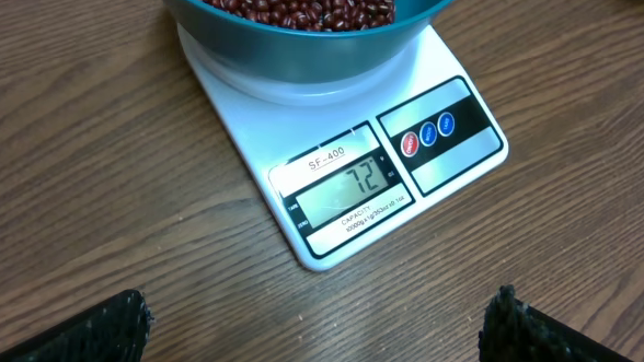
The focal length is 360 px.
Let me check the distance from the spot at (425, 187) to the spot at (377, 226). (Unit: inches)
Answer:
1.5
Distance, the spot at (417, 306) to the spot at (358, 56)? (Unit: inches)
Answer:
5.5
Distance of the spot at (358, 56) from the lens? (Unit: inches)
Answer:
6.0
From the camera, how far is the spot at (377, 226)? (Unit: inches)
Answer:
7.8
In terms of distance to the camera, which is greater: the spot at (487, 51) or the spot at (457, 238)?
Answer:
spot at (487, 51)
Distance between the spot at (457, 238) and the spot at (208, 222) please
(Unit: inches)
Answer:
5.9
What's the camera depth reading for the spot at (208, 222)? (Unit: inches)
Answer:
8.0
